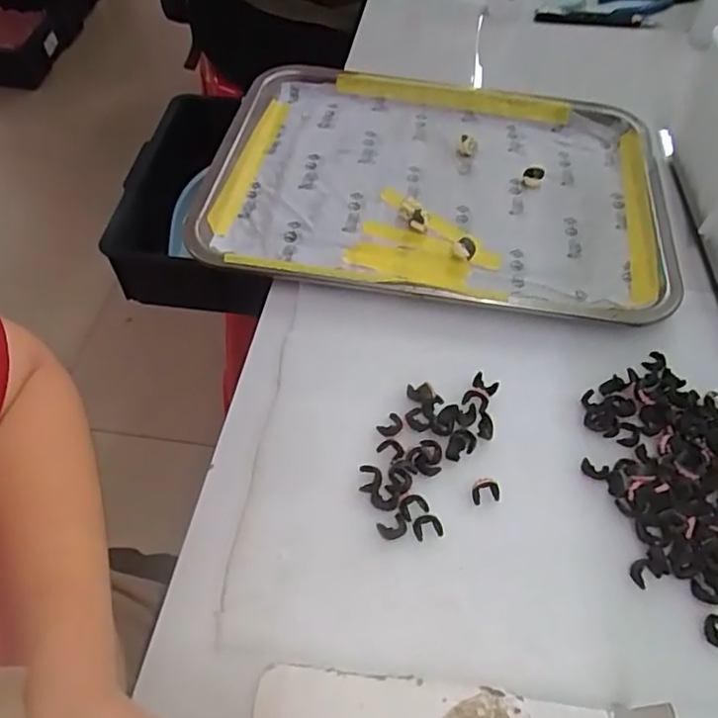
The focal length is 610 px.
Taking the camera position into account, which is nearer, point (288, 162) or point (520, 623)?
point (520, 623)

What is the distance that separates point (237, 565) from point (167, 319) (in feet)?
3.793

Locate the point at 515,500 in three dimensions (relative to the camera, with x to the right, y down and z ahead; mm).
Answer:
(88, 80, 341)

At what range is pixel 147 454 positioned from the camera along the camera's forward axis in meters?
1.223

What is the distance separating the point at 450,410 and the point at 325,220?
18.9cm

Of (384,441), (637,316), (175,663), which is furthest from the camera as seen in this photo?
(637,316)

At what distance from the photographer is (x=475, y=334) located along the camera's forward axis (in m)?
0.395

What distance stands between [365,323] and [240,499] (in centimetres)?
13.9

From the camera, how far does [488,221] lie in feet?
1.544

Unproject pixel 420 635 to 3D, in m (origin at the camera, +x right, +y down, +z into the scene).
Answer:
(0.031, 0.137, 0.302)

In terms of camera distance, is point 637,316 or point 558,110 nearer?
point 637,316

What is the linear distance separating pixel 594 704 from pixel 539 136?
0.449 metres

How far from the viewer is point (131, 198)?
78.8 cm

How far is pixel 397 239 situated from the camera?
1.511 ft

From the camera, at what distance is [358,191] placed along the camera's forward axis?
19.21 inches

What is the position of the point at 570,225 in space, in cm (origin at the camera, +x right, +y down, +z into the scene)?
(16.4, -10.3, 47.2)

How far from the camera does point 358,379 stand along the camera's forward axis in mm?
380

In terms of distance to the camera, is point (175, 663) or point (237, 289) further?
point (237, 289)

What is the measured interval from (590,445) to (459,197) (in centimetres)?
22.7

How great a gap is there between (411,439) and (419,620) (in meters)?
0.099

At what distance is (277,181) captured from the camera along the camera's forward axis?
0.499 metres

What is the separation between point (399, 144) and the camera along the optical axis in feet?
1.730

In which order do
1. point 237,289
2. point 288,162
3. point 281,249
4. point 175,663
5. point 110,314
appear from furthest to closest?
1. point 110,314
2. point 237,289
3. point 288,162
4. point 281,249
5. point 175,663
